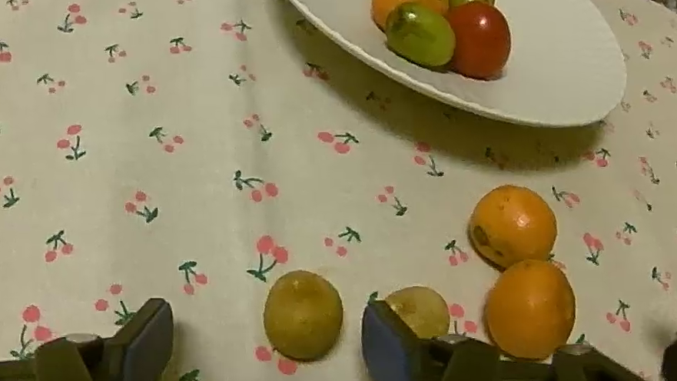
Held up as a printed transparency and seen from its printed side, which side of the orange seen at (531,304) would the yellow-green fruit seen at (305,314) be on, left or right?
Left.
After rotating the picture a whole turn, is the yellow-green fruit seen at (305,314) on the left or right of the orange seen at (531,304)?
Left.
